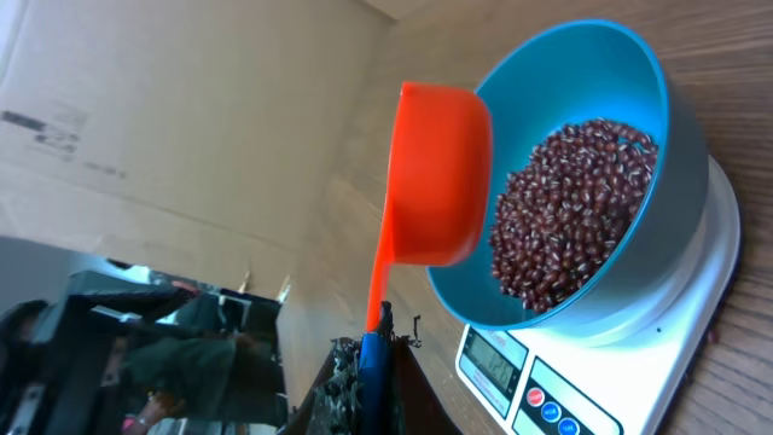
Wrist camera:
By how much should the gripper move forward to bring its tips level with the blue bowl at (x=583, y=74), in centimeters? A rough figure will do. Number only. 17
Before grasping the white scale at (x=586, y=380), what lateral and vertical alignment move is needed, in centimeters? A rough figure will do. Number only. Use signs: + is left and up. [-12, -11]
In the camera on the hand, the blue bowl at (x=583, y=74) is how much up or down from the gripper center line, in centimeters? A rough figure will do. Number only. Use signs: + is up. 5
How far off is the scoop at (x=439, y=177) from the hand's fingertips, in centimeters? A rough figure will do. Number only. 5
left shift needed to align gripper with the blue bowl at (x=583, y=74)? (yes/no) no
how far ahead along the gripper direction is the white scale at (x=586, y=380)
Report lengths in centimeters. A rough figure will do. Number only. 9
